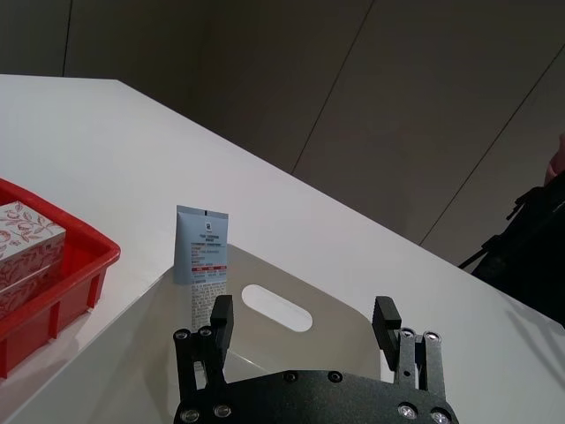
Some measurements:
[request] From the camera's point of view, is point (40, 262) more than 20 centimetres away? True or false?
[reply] True
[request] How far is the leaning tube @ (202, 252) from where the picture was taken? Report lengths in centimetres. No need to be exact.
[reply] 32 centimetres
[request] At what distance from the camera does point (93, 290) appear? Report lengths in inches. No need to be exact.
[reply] 14 inches
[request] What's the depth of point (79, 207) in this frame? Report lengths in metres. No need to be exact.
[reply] 0.51 metres
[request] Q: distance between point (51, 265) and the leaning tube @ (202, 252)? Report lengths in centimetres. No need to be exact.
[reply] 15 centimetres
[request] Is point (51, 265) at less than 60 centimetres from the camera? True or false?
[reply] True
